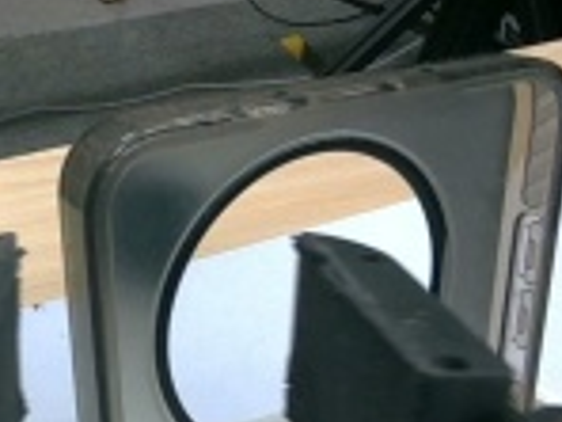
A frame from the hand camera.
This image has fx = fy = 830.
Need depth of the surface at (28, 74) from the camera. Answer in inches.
about 58.4 inches
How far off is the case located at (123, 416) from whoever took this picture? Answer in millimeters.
about 102 millimeters
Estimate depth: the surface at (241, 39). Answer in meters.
about 1.706 meters
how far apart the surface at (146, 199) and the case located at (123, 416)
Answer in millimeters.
about 28 millimeters
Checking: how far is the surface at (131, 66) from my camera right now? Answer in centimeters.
about 156.4 centimeters
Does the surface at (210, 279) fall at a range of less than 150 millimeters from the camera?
no
